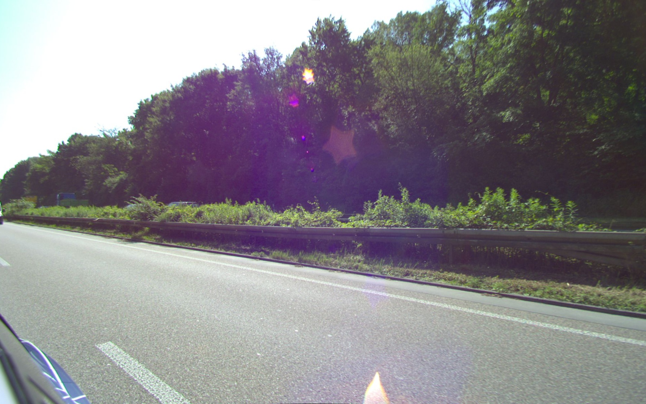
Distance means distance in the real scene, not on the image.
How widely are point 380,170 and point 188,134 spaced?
92.2ft

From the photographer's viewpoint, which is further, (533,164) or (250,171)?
(250,171)

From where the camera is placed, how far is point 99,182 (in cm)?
7268

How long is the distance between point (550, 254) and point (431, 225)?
7.29 ft

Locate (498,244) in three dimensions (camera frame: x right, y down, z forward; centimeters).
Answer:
(330, 78, 614)

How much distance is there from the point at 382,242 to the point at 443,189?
1924cm

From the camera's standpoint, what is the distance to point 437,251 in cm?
720

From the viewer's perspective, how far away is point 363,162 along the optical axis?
26972mm

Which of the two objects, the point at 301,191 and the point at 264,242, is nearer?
the point at 264,242

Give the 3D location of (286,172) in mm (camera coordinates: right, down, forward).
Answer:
(-3175, -2785, 33440)

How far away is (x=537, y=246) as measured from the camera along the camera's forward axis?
5.78 m

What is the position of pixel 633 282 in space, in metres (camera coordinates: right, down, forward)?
(4.57, 1.15, 4.86)

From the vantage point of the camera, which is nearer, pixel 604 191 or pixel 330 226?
pixel 330 226

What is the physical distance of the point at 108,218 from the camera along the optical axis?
20.0 m

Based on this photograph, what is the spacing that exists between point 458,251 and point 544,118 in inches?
779

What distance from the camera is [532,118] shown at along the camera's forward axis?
19.3 m

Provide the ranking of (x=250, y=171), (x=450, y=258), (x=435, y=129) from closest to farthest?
(x=450, y=258)
(x=435, y=129)
(x=250, y=171)

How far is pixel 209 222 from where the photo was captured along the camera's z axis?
40.3 feet

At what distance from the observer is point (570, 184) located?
62.8ft

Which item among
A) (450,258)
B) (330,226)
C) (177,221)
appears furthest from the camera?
(177,221)

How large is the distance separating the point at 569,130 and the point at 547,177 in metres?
5.13

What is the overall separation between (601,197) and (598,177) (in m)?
1.10

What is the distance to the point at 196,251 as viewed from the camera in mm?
10991
